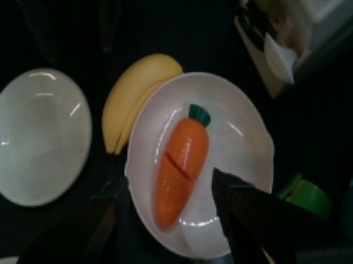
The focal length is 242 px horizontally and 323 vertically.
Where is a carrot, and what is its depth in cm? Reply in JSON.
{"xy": [185, 163], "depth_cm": 19.5}
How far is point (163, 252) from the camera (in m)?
0.207
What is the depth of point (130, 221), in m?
0.213
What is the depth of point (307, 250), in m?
0.072
